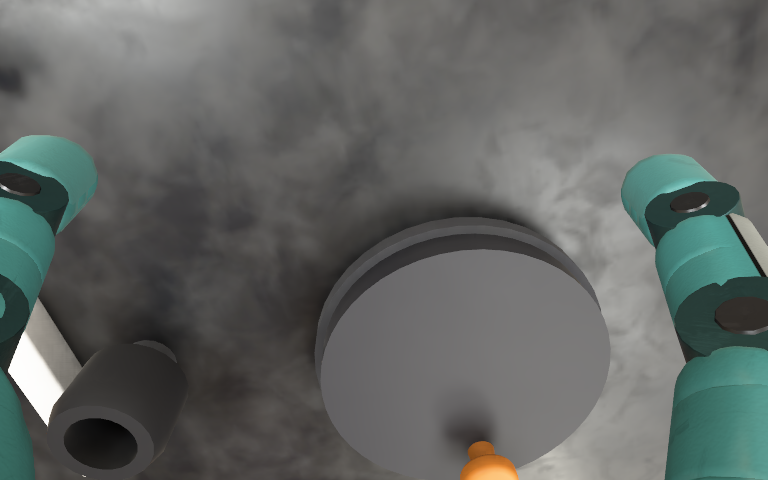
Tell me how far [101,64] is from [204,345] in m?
0.174

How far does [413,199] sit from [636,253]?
14.6cm

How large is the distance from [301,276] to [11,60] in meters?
0.183

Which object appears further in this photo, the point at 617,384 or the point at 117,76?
the point at 617,384

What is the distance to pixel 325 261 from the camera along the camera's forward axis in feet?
0.970

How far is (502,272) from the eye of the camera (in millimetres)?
257

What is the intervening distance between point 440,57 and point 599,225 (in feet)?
0.458

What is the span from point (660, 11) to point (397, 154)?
0.494 ft

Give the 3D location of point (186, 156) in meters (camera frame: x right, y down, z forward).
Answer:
(-0.107, -0.045, 0.265)

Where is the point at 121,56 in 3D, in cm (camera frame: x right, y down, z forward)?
(-13.0, -9.1, 24.2)

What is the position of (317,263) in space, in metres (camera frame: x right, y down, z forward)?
(-0.040, 0.014, 0.296)

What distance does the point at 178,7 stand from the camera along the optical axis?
0.769 ft

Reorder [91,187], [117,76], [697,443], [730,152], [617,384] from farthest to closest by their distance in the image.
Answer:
[617,384]
[730,152]
[117,76]
[91,187]
[697,443]

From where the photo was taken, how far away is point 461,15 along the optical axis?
0.795ft

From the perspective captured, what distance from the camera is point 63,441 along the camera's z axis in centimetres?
24.6

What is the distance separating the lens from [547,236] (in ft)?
0.972

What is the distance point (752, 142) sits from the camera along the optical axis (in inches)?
10.94

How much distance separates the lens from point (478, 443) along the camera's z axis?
307mm

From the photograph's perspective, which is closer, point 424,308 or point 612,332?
point 424,308

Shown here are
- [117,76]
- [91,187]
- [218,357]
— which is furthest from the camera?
[218,357]

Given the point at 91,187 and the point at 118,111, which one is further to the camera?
the point at 118,111

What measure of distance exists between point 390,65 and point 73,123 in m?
0.168

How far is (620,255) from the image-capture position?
30.4 centimetres
